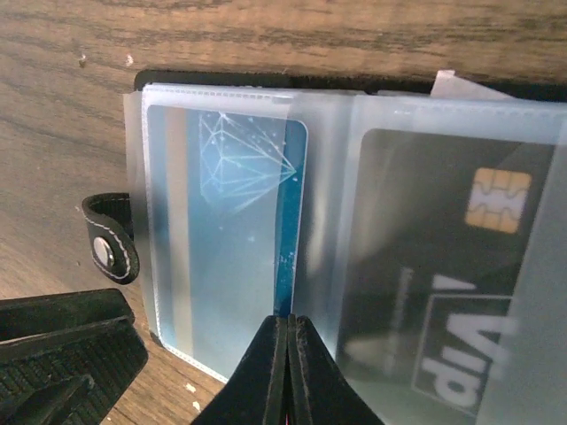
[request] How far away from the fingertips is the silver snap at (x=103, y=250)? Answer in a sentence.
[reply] That's about 6.0 cm.
